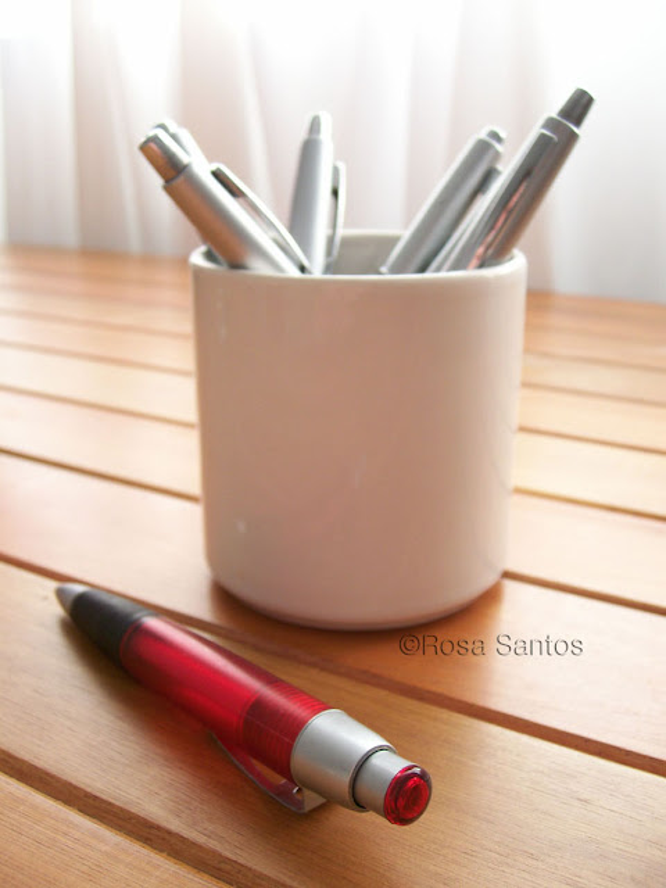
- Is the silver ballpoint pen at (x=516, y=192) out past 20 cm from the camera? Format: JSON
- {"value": true}
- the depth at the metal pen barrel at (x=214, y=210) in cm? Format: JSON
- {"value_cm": 36.2}
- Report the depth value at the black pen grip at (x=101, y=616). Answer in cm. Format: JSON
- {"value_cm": 37.7}
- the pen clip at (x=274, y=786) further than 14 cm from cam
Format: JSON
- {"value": true}
